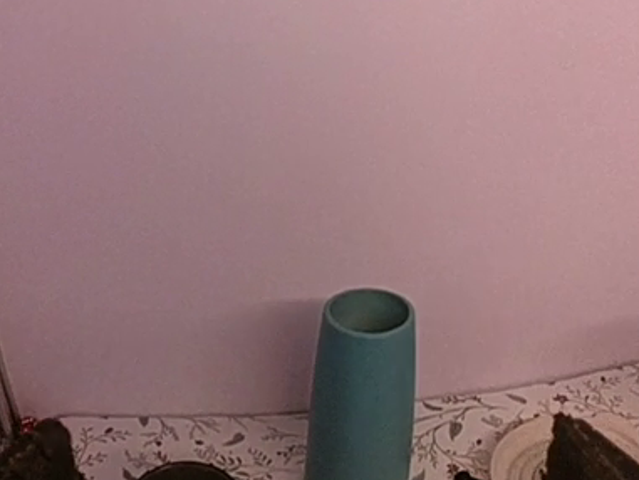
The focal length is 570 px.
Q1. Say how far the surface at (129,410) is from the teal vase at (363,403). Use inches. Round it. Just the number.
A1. 13

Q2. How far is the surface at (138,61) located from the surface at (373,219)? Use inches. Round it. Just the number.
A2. 11

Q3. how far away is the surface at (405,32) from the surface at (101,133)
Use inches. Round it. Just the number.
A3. 12

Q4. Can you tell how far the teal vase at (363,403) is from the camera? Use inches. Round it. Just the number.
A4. 17

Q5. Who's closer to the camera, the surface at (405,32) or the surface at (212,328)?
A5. surface at (405,32)

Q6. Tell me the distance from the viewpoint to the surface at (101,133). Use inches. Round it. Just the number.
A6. 19

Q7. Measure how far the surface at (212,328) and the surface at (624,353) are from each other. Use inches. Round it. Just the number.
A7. 21

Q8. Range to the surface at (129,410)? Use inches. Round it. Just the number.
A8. 24

